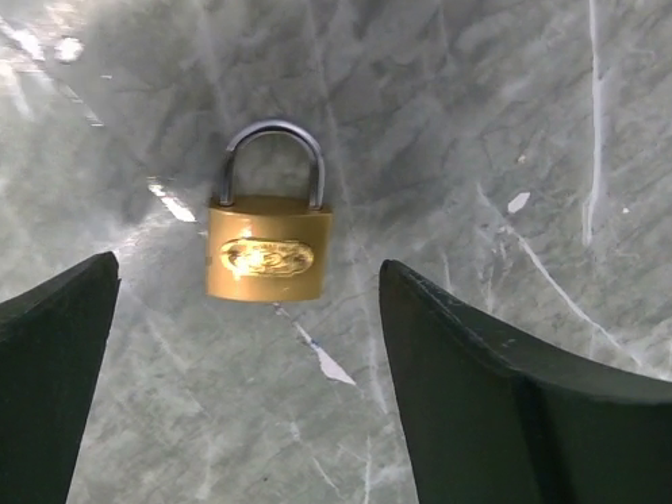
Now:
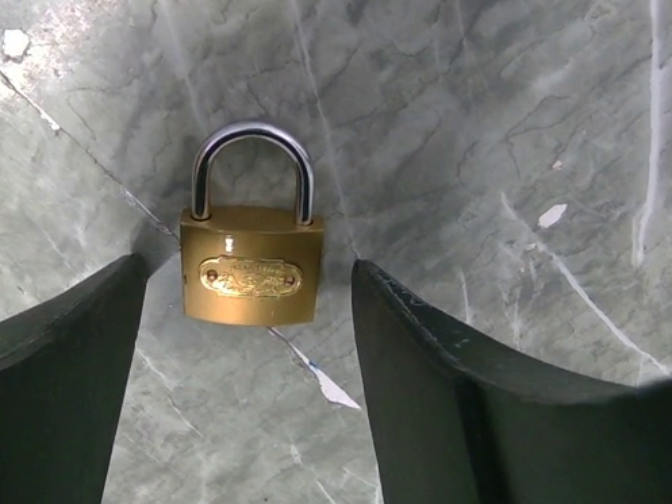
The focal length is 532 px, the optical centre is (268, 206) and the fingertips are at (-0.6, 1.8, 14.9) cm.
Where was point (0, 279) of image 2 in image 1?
[32, 266]
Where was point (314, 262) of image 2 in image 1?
[322, 245]
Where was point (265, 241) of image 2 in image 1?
[282, 224]
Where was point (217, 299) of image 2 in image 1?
[235, 278]
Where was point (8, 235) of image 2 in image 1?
[44, 225]
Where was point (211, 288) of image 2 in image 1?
[231, 268]
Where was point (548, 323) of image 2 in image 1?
[516, 298]
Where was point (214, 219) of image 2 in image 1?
[237, 205]
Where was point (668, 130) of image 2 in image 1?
[607, 129]
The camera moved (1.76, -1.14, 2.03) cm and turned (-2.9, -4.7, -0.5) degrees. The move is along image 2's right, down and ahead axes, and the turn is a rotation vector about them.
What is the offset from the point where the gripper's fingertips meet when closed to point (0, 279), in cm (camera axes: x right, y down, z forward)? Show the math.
Match in image 1: (32, 266)
Lens distortion: small
Corrected for the turn = (32, 266) rotated by (2.9, 4.7, 0.5) degrees = (83, 236)
Disparity in x = 83 - 0 = 83 px
Pixels from centre = 83 - 268 = -185 px
Depth = (focal length * move right - pixels from centre * move ahead) / disparity = (532 * 1.76 - (-185) * 2.03) / 83 = (936.32 - (-375.55)) / 83 = 1311.87 / 83 = 15.8 cm
Right of the camera = (x - centre x) * depth / focal length = (0 - 268) * 15.8 / 532 = -8.0 cm
Down from the camera = (y - centre y) * depth / focal length = (279 - 206) * 15.8 / 532 = 2.2 cm
Offset = (right, down, depth) - fingertips = (-8.0, 2.2, 15.8) - (-0.6, 1.8, 14.9) = (-7.4, 0.4, 0.9) cm
Would the fingertips close on that exact spot? no
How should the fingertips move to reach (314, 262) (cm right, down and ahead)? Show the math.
Match in image 1: (322, 245)
Lens distortion: small
Corrected for the turn = (322, 245) rotated by (2.9, 4.7, 0.5) degrees = (366, 219)
Disparity in x = 366 - 314 = 52 px
Pixels from centre = 366 - 268 = 98 px
Depth = (focal length * move right - pixels from centre * move ahead) / disparity = (532 * 1.76 - 98 * 2.03) / 52 = (936.32 - 198.94) / 52 = 737.38 / 52 = 14.2 cm
Right of the camera = (x - centre x) * depth / focal length = (314 - 268) * 14.2 / 532 = 1.2 cm
Down from the camera = (y - centre y) * depth / focal length = (262 - 206) * 14.2 / 532 = 1.5 cm
Offset = (right, down, depth) - fingertips = (1.2, 1.5, 14.2) - (-0.6, 1.8, 14.9) = (1.8, -0.3, -0.7) cm
Would the fingertips close on that exact spot? yes
